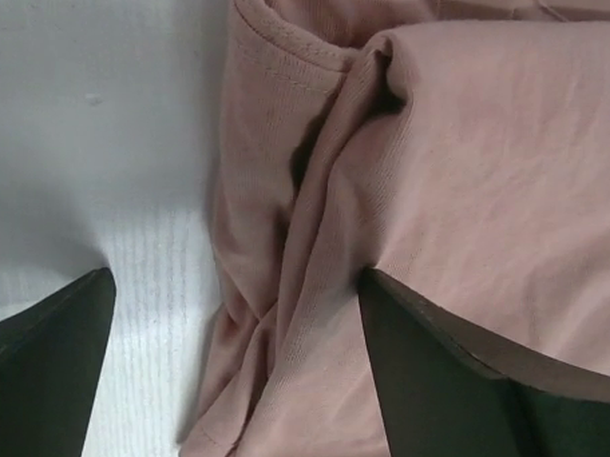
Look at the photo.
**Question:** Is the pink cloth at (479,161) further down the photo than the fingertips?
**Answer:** No.

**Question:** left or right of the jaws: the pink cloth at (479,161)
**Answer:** Right.

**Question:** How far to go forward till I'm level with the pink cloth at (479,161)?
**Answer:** 0.5in.

